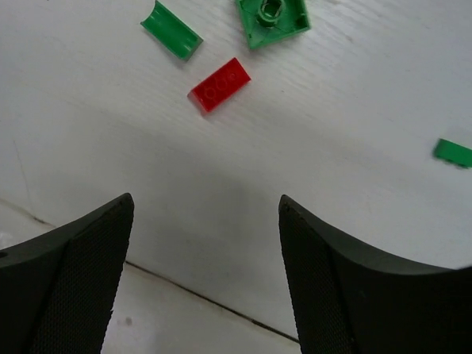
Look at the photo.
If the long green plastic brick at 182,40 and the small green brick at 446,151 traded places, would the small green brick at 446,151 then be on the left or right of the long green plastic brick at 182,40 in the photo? Left.
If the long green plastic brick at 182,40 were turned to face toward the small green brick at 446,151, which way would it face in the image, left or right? Right.
